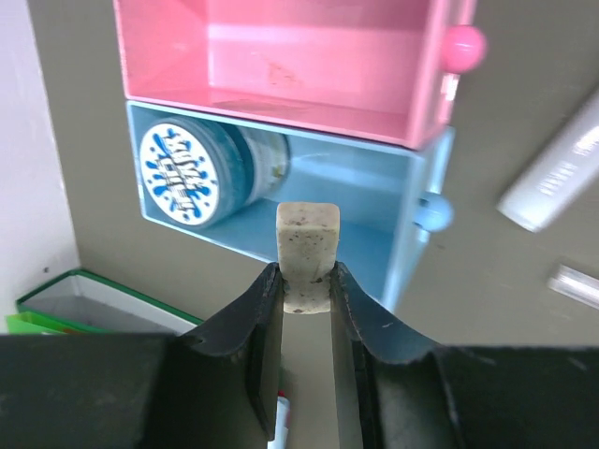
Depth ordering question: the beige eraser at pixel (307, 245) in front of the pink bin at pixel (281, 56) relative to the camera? Yes
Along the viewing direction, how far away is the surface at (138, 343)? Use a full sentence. From the lens, the surface at (138, 343) is about 3.5 cm away.
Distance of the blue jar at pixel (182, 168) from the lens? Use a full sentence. From where the picture was taken, the blue jar at pixel (182, 168) is about 19.4 cm away.
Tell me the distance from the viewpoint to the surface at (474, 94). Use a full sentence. From where the picture was taken, the surface at (474, 94) is about 18.6 cm away.
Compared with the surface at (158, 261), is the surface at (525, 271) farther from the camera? No
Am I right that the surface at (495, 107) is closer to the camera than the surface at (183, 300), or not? Yes
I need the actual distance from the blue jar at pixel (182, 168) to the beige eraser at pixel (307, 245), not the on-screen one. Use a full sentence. Measured point to point, the blue jar at pixel (182, 168) and the beige eraser at pixel (307, 245) are 10.7 cm apart.
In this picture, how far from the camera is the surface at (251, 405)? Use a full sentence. The z-distance from the camera to the surface at (251, 405) is 7.5 cm.
